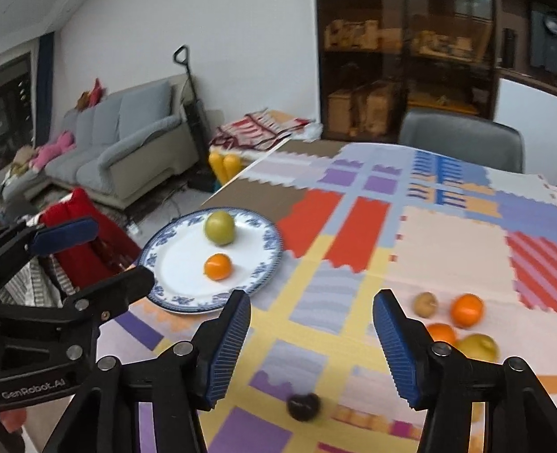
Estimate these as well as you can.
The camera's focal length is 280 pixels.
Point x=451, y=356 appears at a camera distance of 6.6cm.
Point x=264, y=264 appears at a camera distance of 35.3cm.
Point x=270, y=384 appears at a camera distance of 23.4cm.
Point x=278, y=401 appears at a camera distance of 21.8cm.
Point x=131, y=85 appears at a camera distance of 223.9cm.
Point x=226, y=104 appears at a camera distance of 187.8cm.
